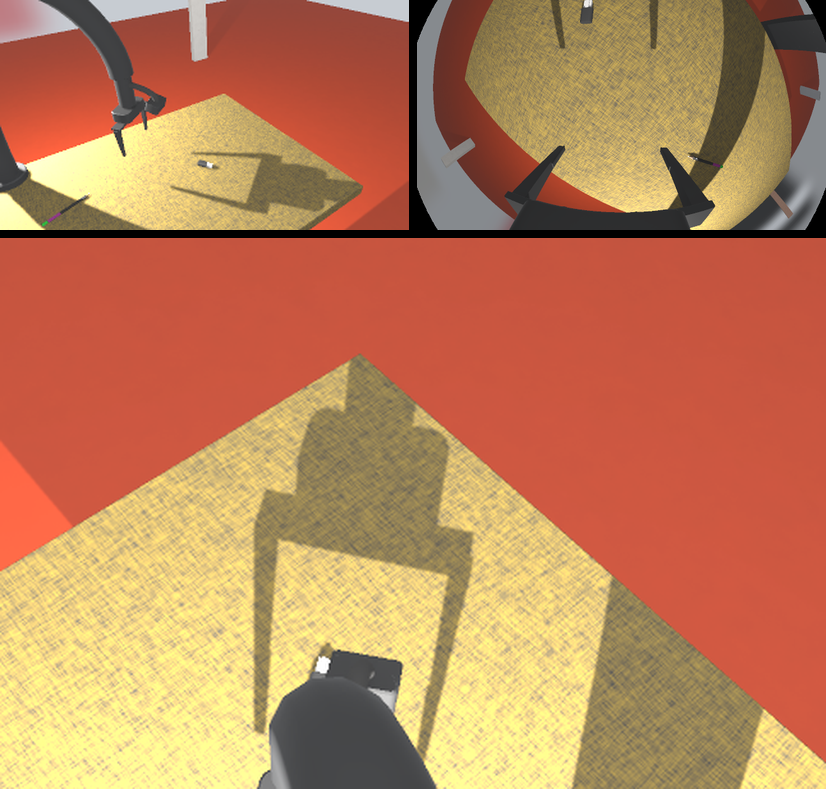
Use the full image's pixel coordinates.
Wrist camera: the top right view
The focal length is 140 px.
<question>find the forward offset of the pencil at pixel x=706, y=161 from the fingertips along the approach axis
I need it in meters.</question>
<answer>0.066 meters.</answer>
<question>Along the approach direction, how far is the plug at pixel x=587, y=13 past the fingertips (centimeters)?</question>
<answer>6.3 centimeters.</answer>
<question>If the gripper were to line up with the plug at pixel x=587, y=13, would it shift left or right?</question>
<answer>Left.</answer>
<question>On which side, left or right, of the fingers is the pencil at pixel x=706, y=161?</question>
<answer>Right.</answer>
